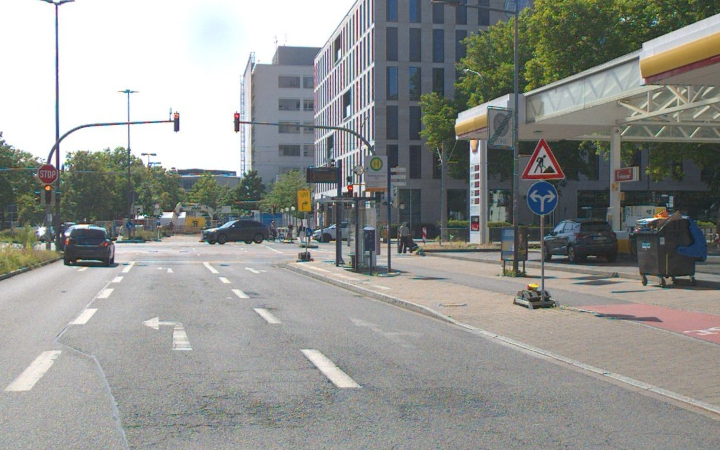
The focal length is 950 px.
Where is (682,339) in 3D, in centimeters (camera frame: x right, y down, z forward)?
(438, 148, 1280)

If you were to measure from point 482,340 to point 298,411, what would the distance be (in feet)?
19.7

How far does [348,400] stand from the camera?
8619 mm

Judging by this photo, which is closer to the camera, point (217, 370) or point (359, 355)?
point (217, 370)

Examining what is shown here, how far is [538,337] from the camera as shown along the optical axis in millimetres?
13794

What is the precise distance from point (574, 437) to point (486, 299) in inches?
486

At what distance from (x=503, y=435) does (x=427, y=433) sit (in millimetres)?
584

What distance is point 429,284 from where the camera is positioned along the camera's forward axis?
24497mm

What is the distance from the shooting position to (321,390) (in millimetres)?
9122

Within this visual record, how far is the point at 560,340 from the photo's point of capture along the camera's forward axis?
528 inches

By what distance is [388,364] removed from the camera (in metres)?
11.0

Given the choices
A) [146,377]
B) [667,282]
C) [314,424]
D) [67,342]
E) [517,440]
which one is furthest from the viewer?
[667,282]

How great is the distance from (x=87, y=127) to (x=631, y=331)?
36158mm

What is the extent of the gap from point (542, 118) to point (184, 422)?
93.9 feet

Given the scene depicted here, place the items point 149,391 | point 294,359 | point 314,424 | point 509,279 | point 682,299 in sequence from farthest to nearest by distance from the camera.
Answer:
point 509,279
point 682,299
point 294,359
point 149,391
point 314,424

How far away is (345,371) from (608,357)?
347 cm

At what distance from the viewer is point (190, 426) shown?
24.5 feet

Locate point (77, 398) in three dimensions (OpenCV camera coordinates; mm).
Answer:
(-2525, 1478, 8573)

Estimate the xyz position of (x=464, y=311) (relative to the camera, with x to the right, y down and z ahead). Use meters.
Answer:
(1.95, 1.53, 17.61)

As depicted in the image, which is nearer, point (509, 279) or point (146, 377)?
point (146, 377)

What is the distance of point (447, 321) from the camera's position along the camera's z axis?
16613mm

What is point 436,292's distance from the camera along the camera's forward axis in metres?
21.9

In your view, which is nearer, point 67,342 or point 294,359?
point 294,359
